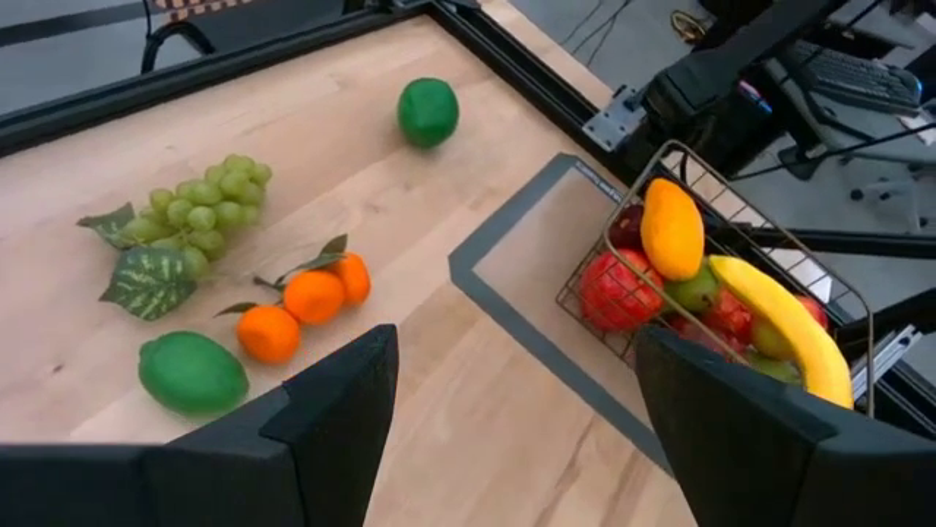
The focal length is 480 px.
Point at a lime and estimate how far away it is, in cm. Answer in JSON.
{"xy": [190, 372], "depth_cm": 28.9}
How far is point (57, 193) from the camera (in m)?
0.354
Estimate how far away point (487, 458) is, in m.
0.381
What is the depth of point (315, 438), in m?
0.066
